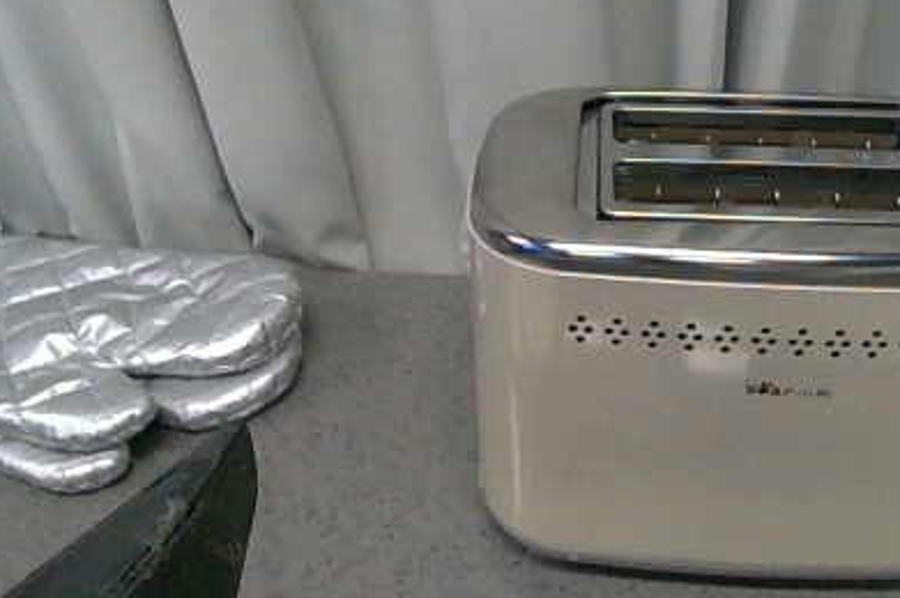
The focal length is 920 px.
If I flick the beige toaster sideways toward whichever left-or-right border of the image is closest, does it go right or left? Right
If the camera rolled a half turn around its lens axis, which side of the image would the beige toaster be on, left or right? Left
